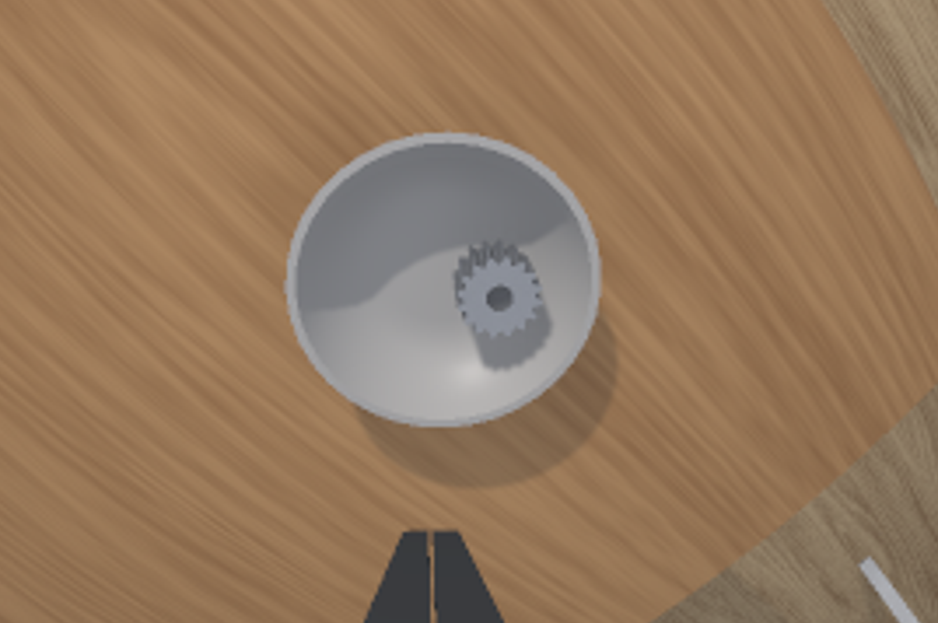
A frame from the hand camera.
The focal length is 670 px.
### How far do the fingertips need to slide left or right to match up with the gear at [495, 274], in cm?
2.1 centimeters right

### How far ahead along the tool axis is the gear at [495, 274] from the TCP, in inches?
3.6 inches

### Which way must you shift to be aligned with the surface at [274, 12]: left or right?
left

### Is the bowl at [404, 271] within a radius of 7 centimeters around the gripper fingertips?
no

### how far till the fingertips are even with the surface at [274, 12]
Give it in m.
0.119 meters

